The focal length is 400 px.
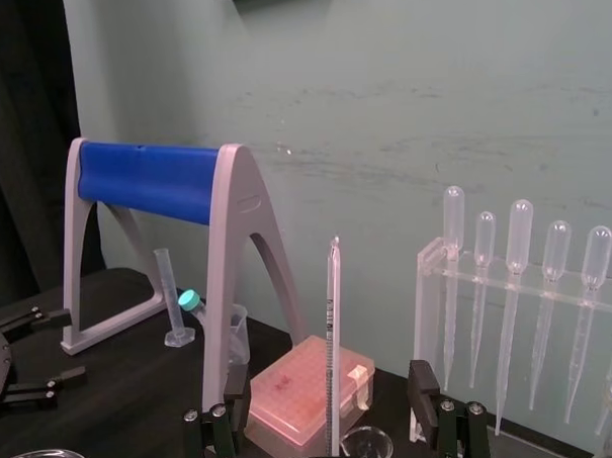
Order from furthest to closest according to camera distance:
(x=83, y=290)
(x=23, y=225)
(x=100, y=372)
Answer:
(x=23, y=225), (x=83, y=290), (x=100, y=372)

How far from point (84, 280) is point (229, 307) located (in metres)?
0.537

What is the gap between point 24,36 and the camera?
77.9 centimetres

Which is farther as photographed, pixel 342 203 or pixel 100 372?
pixel 342 203

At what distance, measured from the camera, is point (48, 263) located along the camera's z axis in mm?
848

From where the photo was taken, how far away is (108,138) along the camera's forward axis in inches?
48.86

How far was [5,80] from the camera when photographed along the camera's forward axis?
74.3 cm

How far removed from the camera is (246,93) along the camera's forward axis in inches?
32.52

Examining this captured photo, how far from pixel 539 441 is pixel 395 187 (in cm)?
42.3

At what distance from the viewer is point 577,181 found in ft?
1.674

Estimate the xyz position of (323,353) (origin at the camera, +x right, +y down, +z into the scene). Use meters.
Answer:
(0.018, 0.131, 0.416)

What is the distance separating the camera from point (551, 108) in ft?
1.656

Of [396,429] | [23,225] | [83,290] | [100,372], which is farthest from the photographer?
[23,225]

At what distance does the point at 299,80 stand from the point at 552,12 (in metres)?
0.400

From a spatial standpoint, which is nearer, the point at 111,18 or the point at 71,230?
the point at 71,230

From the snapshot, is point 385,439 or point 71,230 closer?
point 385,439

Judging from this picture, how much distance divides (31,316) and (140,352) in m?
0.170

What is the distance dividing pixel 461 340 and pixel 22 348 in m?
0.650

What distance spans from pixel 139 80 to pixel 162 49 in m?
0.140

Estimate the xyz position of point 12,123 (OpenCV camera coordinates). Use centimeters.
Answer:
(-55.6, -20.0, 75.2)

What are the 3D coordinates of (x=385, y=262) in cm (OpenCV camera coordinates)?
(14.7, 6.1, 73.3)

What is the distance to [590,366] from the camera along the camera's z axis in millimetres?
548

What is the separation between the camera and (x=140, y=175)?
16.70 inches
